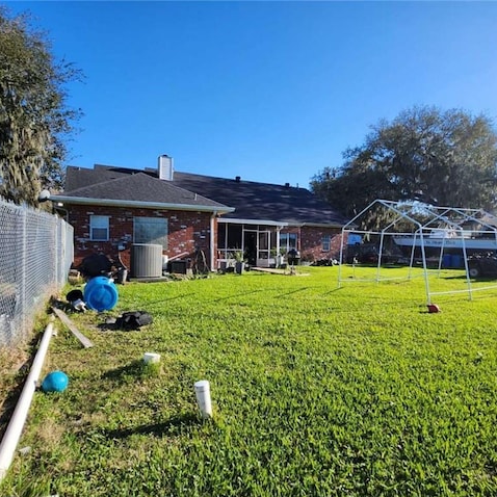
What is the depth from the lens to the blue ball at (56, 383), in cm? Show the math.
Edge pixels: (41, 383), (68, 383)
Physical span across the line of sight ≈ 25.6 cm
Span in pixels = 68 − 41 = 27 px
Focal length ≈ 350 px
Distance from the camera = focal length × physical span / span in pixels = 350 × 25.6 / 27 = 331.9 cm
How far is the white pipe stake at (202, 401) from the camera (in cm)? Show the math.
Edge pixels: (201, 380), (205, 418)
Physical span across the line of sight ≈ 29.7 cm
Span in pixels = √((205 − 201)² + (418 − 380)²) = 38 px
Distance from the camera = focal length × physical span / span in pixels = 350 × 29.7 / 38 = 273.6 cm
